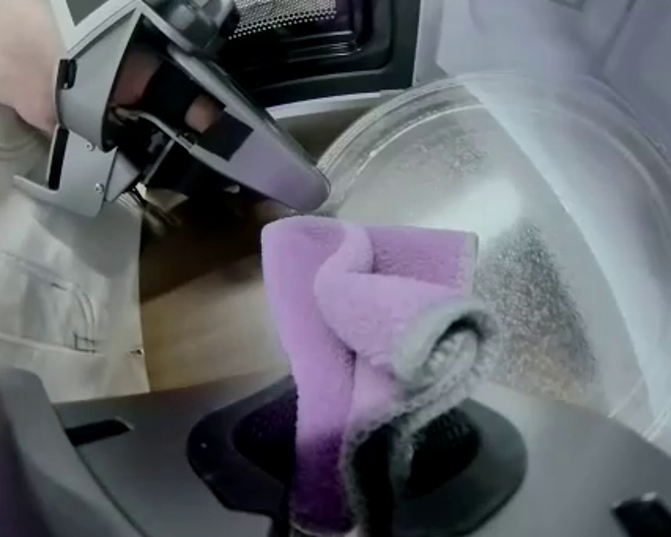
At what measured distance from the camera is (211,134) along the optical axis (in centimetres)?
8.9

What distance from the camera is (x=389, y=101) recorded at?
14.1 centimetres

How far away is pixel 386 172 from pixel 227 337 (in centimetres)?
14.8

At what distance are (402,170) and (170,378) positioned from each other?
8.23 inches

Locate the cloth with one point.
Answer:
[366,317]

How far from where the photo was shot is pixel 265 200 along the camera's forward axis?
6.66 inches

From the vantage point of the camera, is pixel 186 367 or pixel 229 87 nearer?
pixel 229 87

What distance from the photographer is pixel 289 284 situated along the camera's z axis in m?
0.099

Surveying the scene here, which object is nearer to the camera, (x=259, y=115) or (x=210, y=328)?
(x=259, y=115)

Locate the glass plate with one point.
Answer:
[553, 210]

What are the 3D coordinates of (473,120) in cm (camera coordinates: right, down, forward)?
(8.7, -9.4, 12.0)

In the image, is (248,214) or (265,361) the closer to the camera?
(265,361)

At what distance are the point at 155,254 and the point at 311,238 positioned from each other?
0.493 ft

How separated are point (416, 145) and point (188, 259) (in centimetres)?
18.1

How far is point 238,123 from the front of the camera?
89mm

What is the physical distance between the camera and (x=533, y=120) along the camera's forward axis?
0.104m

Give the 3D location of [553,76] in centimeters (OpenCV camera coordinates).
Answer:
(22.7, -20.2, 14.2)

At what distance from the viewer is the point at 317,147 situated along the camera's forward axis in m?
0.186

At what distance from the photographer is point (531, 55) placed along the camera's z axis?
13.5 centimetres
